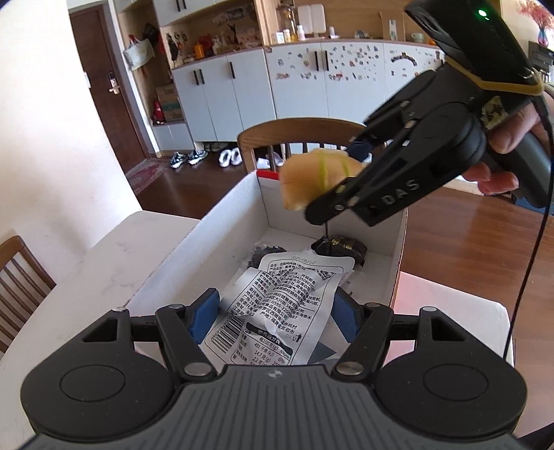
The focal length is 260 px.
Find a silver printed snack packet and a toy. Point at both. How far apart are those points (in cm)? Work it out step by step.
Silver printed snack packet: pixel (277, 304), depth ≈ 13.3 cm
Toy: pixel (311, 176), depth ≈ 18.0 cm
Difference across the image ≈ 8.1 cm
Depth difference = 18.0 − 13.3 = 4.7 cm
Total distance = √(difference across the image² + depth difference²) = √(8.1² + 4.7²) = 9.4 cm
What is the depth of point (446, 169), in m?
0.098
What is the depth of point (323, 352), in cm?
22.2
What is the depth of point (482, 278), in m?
1.037
